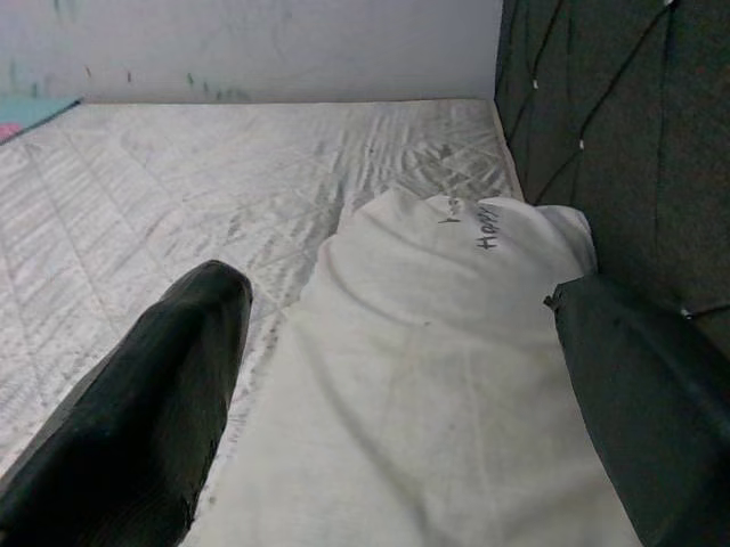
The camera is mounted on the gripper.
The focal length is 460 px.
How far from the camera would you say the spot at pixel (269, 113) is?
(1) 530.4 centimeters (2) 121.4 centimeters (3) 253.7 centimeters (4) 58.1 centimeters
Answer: (2) 121.4 centimeters
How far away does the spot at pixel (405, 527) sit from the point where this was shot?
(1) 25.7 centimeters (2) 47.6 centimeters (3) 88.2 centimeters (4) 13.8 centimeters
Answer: (1) 25.7 centimeters
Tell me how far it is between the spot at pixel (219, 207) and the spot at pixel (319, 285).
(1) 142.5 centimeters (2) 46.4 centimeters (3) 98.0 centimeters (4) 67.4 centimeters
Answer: (2) 46.4 centimeters
